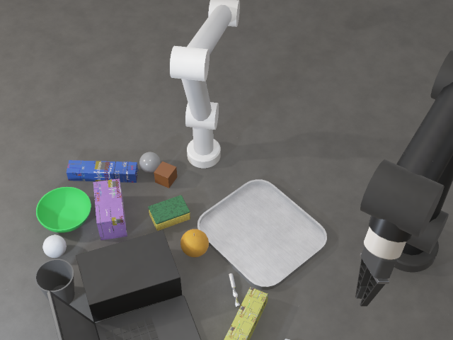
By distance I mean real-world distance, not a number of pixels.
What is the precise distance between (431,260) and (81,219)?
88.6 cm

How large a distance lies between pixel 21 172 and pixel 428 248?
3.568 feet

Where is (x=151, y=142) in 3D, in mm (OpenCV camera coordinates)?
(-211, -79, 2091)

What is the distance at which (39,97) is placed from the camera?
2.207m

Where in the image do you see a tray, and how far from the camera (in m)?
(262, 234), 1.885 m

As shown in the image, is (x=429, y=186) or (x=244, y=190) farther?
(x=244, y=190)

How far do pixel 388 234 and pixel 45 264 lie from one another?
81.7 centimetres

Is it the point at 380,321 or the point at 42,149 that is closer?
the point at 380,321

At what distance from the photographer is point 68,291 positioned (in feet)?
5.604

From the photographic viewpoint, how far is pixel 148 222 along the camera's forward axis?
6.279ft

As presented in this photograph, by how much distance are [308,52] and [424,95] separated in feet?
1.264

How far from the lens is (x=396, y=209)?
1314 millimetres

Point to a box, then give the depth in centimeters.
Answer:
(110, 209), 184.6 centimeters

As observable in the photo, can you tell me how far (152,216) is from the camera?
188.6 cm

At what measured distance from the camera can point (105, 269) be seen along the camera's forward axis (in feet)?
5.665

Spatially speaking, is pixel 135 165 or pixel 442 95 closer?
pixel 442 95

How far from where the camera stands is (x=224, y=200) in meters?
1.940

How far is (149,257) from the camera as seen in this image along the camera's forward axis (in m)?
1.748

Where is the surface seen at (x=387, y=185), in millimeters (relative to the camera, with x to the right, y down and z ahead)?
(288, 27, 1321)
